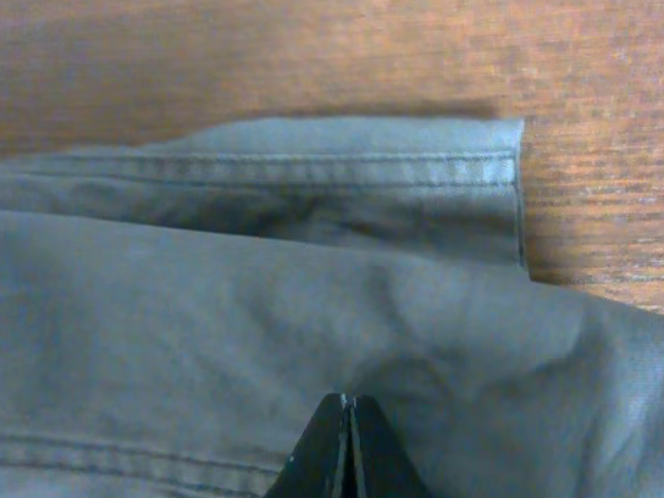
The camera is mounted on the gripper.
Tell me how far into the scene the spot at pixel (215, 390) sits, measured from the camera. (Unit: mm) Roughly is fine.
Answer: 129 mm
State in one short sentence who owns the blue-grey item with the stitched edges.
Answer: I can't tell who owns it from the photo.
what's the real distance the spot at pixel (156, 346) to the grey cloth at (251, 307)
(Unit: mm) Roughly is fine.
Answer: 31 mm
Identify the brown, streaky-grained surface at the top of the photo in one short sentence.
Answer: It is a wooden surface, likely a tabletop.
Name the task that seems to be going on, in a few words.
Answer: Folding or handling a cloth.
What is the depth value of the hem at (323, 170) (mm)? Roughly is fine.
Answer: 131 mm
